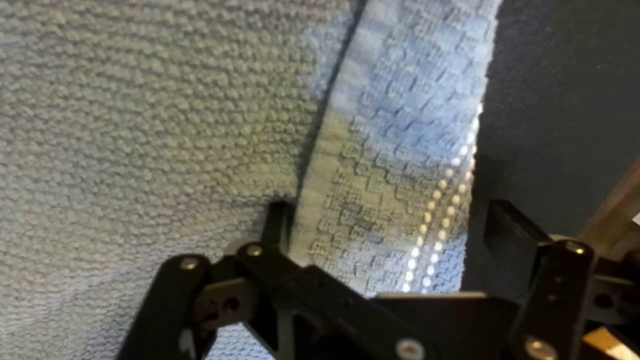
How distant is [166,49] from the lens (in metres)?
0.12

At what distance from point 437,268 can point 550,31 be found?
4.27 inches

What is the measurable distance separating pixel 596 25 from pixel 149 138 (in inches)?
6.91

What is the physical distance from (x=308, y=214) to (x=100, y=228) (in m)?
0.08

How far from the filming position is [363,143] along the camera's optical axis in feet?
0.47

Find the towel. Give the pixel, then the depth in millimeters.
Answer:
(400, 165), 149 millimeters

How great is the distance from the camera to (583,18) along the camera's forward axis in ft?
0.46

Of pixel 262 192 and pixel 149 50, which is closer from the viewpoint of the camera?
pixel 149 50

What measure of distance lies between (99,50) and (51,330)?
5.09 inches

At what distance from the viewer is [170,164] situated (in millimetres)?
139

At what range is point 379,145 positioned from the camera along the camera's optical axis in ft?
0.47

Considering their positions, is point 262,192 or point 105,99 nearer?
point 105,99

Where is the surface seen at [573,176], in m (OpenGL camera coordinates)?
(0.121, 0.002, -0.177)

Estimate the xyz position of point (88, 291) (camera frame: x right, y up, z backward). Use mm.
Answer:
(-101, -48, -159)

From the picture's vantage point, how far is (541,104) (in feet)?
0.51

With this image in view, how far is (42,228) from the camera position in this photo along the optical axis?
5.59 inches

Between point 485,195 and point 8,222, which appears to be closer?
point 8,222

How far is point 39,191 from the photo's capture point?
0.14 meters
